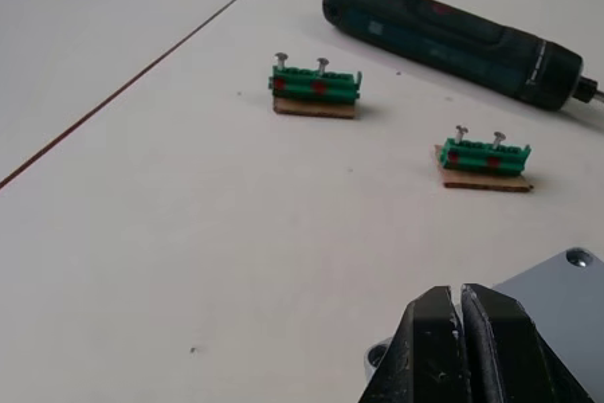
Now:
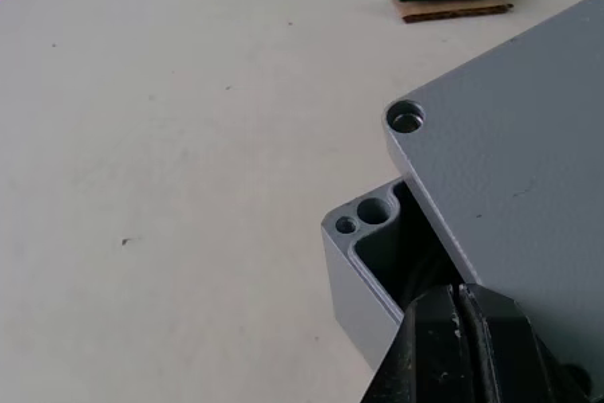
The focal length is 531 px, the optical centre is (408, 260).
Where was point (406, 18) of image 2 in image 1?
[446, 184]
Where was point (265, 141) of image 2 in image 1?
[317, 278]
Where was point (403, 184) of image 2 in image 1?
hidden
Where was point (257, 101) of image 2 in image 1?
[314, 239]
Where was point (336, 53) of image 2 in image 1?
[384, 205]
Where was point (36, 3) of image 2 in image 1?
[142, 112]
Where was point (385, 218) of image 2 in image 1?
hidden
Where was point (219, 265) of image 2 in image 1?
[267, 386]
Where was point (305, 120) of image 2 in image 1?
[352, 264]
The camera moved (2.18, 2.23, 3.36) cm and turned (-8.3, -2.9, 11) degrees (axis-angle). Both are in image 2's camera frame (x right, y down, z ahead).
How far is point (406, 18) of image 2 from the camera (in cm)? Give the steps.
In image 1: (446, 184)
Lens distortion: small
Corrected for the turn = (446, 184) rotated by (8.3, 2.9, -11) degrees = (451, 94)
Disparity in y = 94 - 18 = 76 px
Pixels from centre = 94 - 260 = -166 px
Depth = (focal length * move down - pixels from centre * move ahead) / disparity = (531 * 2.23 - (-166) * 3.36) / 76 = (1184.13 - (-557.76)) / 76 = 1741.89 / 76 = 22.9 cm
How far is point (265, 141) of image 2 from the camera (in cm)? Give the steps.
In image 1: (317, 278)
Lens distortion: small
Corrected for the turn = (317, 278) rotated by (8.3, 2.9, -11) degrees = (342, 216)
Disparity in x = 342 - 265 = 77 px
Pixels from centre = 342 - 408 = -66 px
Depth = (focal length * move right - pixels from centre * move ahead) / disparity = (531 * 2.18 - (-66) * 3.36) / 77 = (1157.58 - (-221.76)) / 77 = 1379.34 / 77 = 17.9 cm
